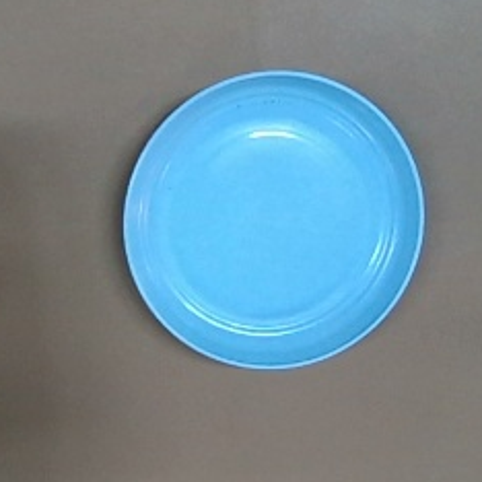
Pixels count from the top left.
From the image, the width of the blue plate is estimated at 0.20 m.
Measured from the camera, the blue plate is 0.54 m away.
